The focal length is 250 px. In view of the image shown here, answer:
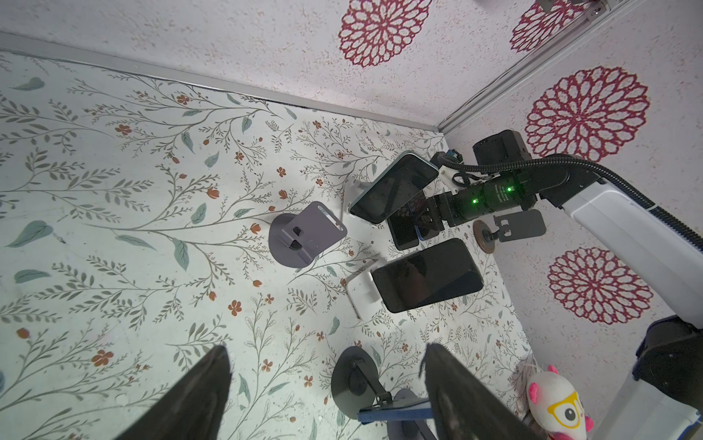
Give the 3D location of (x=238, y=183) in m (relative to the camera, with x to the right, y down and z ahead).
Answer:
(-0.139, -0.049, 0.372)

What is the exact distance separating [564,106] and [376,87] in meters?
0.472

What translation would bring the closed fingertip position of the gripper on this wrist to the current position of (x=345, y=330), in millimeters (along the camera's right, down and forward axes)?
(24, 113, 291)

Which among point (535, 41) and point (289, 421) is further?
point (535, 41)

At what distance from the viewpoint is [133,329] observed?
25.8 cm

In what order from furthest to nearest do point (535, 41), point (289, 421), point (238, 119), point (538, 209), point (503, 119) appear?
1. point (503, 119)
2. point (538, 209)
3. point (535, 41)
4. point (238, 119)
5. point (289, 421)

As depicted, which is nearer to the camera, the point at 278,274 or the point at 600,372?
the point at 278,274

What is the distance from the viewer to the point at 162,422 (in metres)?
0.060

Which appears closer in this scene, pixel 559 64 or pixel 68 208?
pixel 68 208

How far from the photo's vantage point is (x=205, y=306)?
0.298 metres

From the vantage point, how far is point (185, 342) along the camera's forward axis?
277 millimetres

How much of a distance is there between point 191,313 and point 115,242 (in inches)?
4.38

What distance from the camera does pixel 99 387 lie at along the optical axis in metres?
0.232

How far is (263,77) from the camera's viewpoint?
46.9cm

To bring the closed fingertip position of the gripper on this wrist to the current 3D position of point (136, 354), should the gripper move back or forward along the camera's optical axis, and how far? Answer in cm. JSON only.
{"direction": "forward", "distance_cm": 15.8}

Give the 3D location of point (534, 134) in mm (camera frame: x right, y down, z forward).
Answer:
(550, -212, 661)

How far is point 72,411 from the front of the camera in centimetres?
21.9

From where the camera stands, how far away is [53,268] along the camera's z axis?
0.241 metres

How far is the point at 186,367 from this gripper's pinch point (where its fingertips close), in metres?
0.258

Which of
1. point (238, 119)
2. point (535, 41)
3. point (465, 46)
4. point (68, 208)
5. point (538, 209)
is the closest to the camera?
point (68, 208)

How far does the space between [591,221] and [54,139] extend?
2.228 ft

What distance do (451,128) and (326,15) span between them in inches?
22.76

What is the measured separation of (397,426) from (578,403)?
1.473ft

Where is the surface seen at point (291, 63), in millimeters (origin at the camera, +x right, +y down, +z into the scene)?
(-74, -272, 462)

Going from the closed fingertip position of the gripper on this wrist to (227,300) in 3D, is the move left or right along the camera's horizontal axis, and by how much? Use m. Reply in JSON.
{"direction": "left", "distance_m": 0.129}

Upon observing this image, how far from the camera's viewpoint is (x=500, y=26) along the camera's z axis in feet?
1.717

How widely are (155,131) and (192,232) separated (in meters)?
0.141
